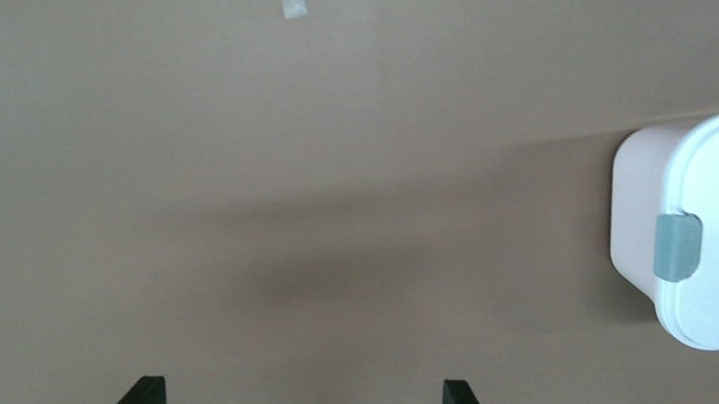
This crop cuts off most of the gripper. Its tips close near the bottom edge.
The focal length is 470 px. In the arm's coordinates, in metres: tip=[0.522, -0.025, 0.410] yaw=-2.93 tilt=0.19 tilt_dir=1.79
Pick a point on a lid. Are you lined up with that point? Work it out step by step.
Lid: pixel (688, 224)
Where the gripper would land: (326, 170)
Offset right in the picture ≈ 0.337 m
Offset up in the picture ≈ -0.028 m
Picture right, in the arm's axes = (cos(yaw), sin(yaw)) = (cos(-2.93), sin(-2.93)) = (-0.978, -0.210)
Picture up, in the arm's axes = (-sin(yaw), cos(yaw)) = (0.210, -0.978)
Move = offset right * picture right + offset up * picture up = 0.337 * (-0.978, -0.210) + (-0.028) * (0.210, -0.978) = (-0.335, -0.043) m
New position = tip + move = (0.522, -0.025) + (-0.335, -0.043) = (0.187, -0.068) m
Distance to move = sqrt((-0.335)^2 + (-0.043)^2) = 0.338 m
Lined up (within 0.02 m)? 0.338 >= 0.02, so no
